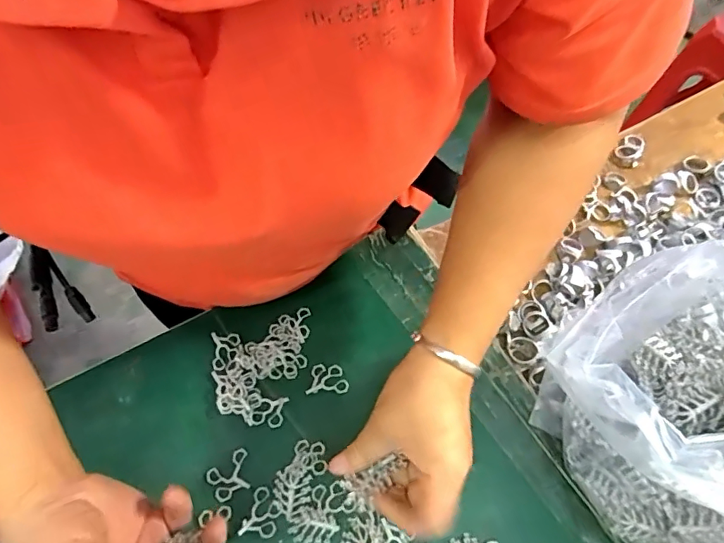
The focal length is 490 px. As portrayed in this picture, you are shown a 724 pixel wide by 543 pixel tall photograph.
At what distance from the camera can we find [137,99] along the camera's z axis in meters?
0.194

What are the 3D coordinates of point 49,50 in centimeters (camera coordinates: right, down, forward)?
(-10.9, -7.7, 17.2)

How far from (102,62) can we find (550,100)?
195mm

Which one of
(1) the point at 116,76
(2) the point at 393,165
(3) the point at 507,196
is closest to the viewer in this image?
(1) the point at 116,76

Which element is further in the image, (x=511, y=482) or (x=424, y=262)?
(x=424, y=262)

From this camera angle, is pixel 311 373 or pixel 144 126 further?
pixel 311 373

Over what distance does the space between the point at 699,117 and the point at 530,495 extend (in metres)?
0.531

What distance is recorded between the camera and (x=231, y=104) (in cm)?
20.1

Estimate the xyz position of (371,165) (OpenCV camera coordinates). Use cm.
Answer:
(0.5, -4.9, 22.7)

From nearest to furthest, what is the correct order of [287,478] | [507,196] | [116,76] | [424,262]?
[116,76], [507,196], [287,478], [424,262]

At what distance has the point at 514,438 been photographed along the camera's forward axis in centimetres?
40.1

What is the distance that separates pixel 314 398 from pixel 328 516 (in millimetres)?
92

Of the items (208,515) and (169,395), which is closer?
(208,515)

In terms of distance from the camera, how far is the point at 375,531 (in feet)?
1.191

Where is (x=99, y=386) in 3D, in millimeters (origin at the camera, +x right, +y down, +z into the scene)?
(-227, 99, 426)

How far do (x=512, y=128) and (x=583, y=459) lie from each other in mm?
243

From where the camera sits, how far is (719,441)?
0.274 metres

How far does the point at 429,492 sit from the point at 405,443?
0.106ft

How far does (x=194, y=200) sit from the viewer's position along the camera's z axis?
9.00 inches

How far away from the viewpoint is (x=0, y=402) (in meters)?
0.294

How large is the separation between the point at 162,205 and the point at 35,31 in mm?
82

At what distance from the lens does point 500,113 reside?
0.312 meters

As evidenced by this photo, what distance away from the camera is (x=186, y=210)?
23.2cm
